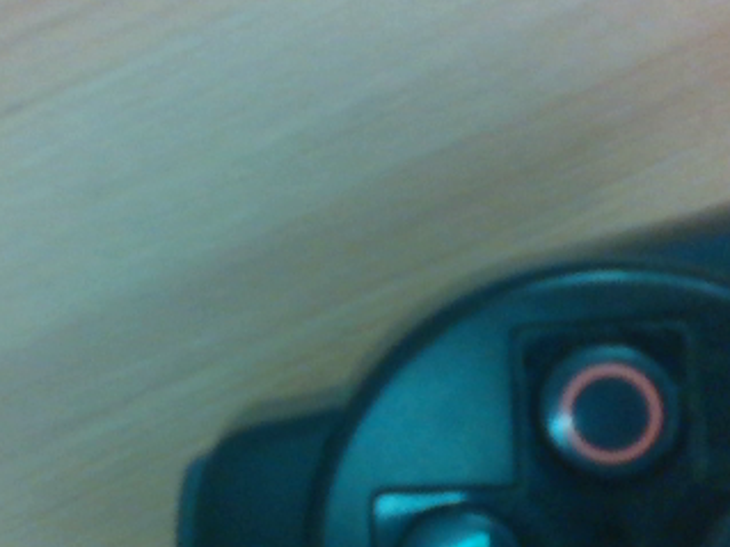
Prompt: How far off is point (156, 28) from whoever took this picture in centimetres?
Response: Roughly 17.1 centimetres

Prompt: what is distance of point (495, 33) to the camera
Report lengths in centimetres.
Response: Roughly 17.4 centimetres

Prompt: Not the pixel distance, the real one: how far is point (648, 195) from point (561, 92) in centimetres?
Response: Roughly 1.7 centimetres

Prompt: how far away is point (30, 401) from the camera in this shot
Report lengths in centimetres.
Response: Roughly 17.2 centimetres

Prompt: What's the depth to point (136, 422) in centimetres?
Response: Roughly 17.4 centimetres

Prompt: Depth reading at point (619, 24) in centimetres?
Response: Roughly 17.5 centimetres

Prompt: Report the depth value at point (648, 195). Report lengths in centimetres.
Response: Roughly 17.7 centimetres

